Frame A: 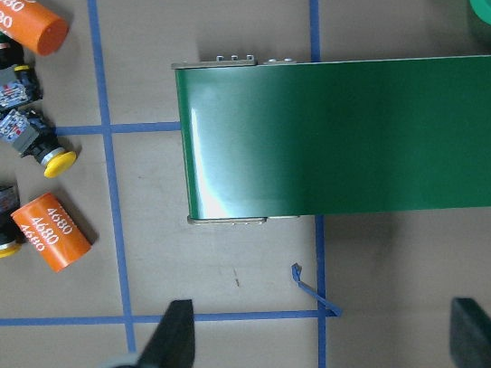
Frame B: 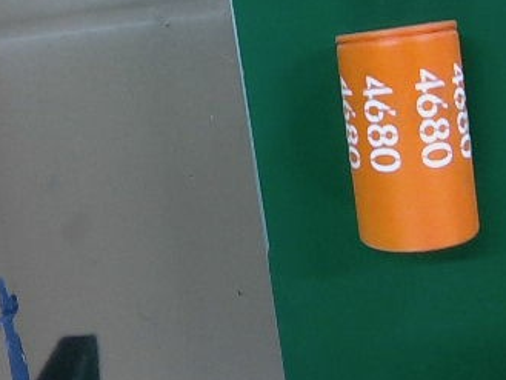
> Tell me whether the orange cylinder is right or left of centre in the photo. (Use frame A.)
left
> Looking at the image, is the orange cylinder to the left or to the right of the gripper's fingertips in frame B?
right
